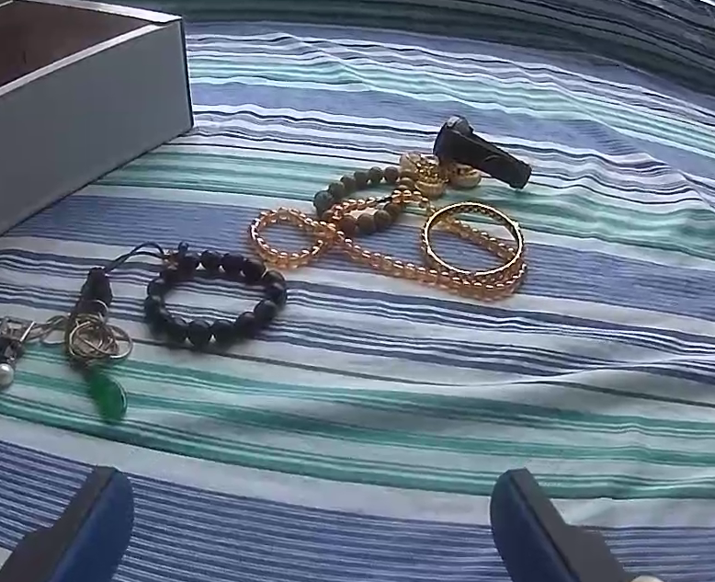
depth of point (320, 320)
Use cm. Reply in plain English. Somewhere near 30.6 centimeters.
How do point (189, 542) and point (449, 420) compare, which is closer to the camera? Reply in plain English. Point (189, 542) is nearer the lens.
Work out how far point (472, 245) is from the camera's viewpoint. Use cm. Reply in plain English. Point (472, 245) sits about 36.2 centimeters away.
